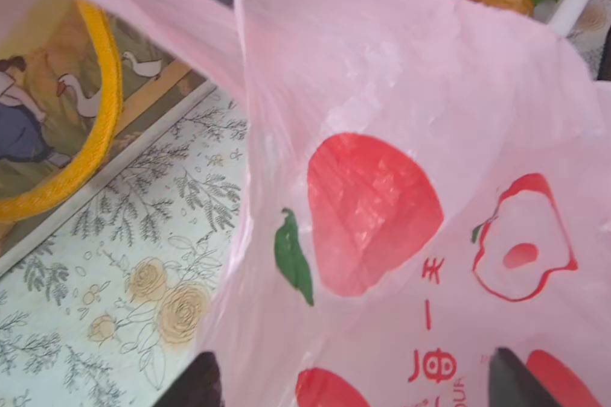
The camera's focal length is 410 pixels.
tcp to the yellow strap along the approach axis, how far
A rough figure will do. Answer: 0.17m.
Lateral shift needed to align the end effector with the yellow strap? A rough figure will do. Answer: 0.18m to the left.
